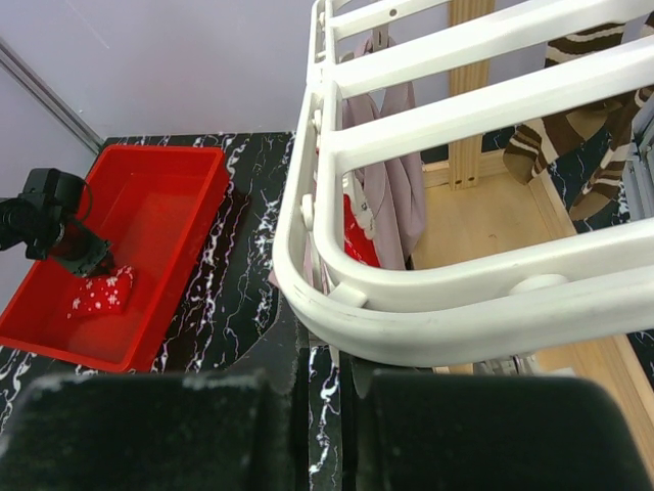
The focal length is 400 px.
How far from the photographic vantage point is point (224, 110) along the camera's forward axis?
2.758 ft

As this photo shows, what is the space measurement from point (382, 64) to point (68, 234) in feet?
1.941

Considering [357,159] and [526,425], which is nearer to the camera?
[526,425]

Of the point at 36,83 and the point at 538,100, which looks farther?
the point at 36,83

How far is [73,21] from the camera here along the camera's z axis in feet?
2.293

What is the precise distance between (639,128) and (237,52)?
0.719m

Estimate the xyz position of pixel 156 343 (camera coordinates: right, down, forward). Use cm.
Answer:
(-28.6, 15.3, 65.4)

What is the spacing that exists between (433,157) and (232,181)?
404mm

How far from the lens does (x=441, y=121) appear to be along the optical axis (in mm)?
140

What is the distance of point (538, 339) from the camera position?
78 mm

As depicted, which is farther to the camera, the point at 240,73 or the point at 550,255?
the point at 240,73

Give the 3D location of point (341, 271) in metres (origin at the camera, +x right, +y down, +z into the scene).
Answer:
(0.002, 0.005, 0.093)

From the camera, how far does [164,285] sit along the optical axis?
2.105 feet

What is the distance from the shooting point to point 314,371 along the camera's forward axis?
603 mm

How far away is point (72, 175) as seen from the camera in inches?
23.71

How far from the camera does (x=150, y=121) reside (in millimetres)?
909

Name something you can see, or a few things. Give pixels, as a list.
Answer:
- brown-and-cream striped socks [547,153]
